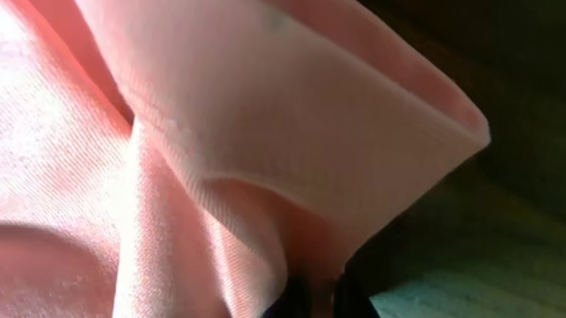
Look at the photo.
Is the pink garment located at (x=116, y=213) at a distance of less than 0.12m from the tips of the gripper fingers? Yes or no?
yes
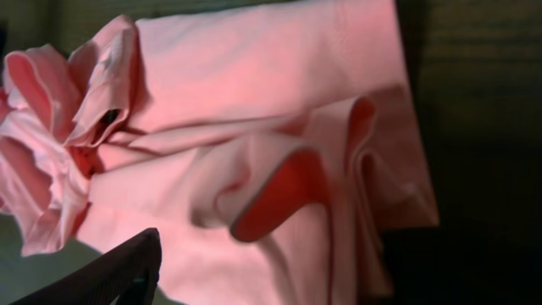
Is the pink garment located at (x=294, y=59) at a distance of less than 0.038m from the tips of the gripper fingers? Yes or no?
no
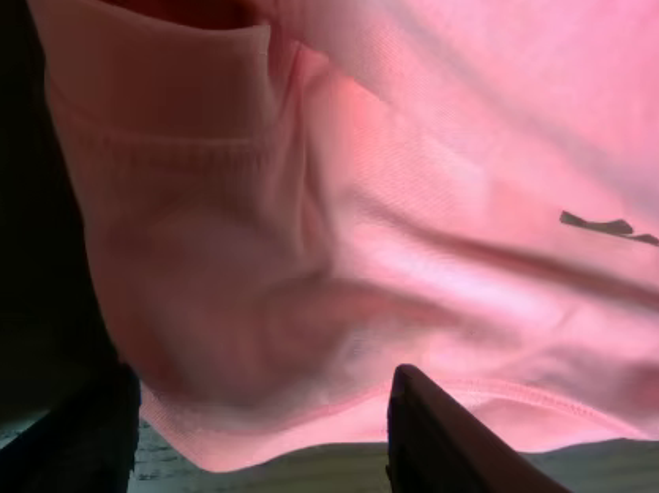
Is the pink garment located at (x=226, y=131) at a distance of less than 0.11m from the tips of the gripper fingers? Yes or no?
yes
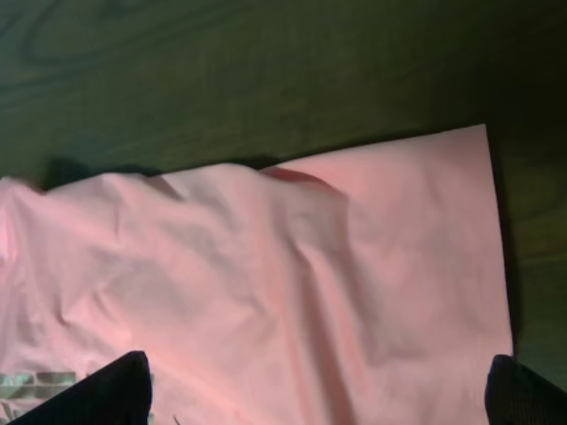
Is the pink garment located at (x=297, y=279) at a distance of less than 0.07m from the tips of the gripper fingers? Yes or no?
no
